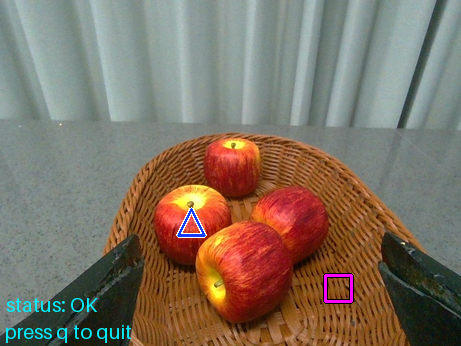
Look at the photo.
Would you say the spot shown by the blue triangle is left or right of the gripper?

left

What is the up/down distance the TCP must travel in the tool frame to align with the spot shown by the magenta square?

down by 14.0 cm

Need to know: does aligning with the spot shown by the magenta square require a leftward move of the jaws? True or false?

false

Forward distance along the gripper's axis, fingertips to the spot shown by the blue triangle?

about 10.8 cm

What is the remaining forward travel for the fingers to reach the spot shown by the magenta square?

about 9.0 cm

